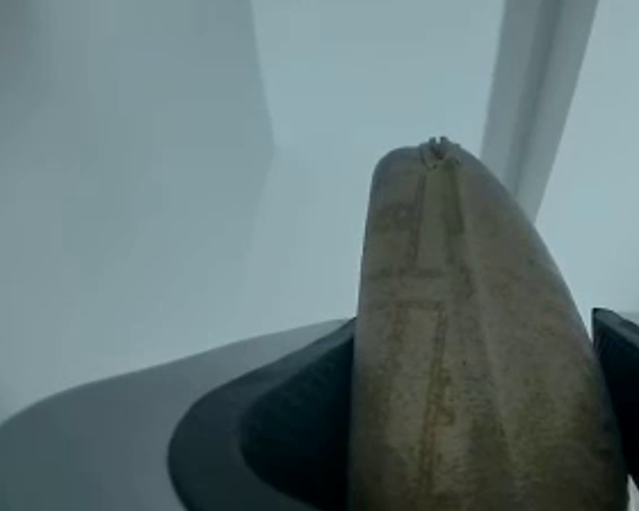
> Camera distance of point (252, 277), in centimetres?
About 141.6 centimetres.
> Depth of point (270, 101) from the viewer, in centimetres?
84.1 centimetres or so.
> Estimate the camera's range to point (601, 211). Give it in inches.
Depth: 35.5 inches.
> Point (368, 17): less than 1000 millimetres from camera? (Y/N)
Y
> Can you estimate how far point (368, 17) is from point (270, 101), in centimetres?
It's about 32.1 centimetres.
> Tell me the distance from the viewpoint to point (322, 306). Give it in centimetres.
Estimated at 156.3 centimetres.
